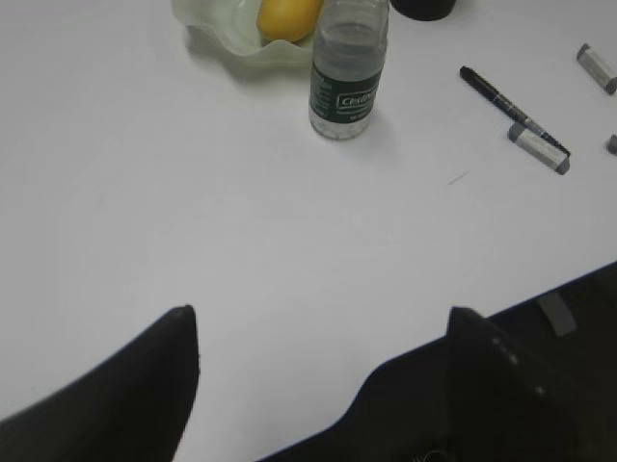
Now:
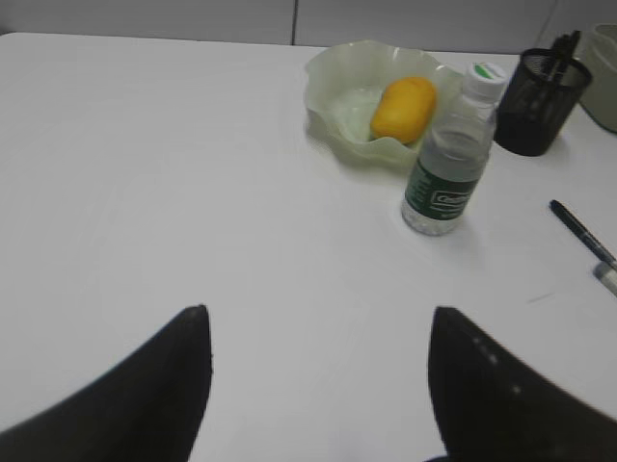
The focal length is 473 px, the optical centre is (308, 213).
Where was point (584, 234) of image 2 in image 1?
[496, 97]
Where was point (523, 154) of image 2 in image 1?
[427, 19]
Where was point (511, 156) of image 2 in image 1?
[415, 24]
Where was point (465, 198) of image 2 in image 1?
[370, 95]
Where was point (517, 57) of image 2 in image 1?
out of view
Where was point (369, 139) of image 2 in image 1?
[261, 42]
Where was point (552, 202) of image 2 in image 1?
[462, 69]
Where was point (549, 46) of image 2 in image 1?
out of view
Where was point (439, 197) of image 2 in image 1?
[343, 101]
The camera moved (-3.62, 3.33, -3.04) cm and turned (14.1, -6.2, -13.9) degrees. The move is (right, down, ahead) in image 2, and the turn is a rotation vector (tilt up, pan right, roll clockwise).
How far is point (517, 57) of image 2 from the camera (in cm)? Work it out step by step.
Match in image 1: out of view, so can't triangulate
Depth by eye ≈ 76.5 cm
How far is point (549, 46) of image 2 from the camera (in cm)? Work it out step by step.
Match in image 1: out of view, so can't triangulate
Depth by eye ≈ 77.4 cm
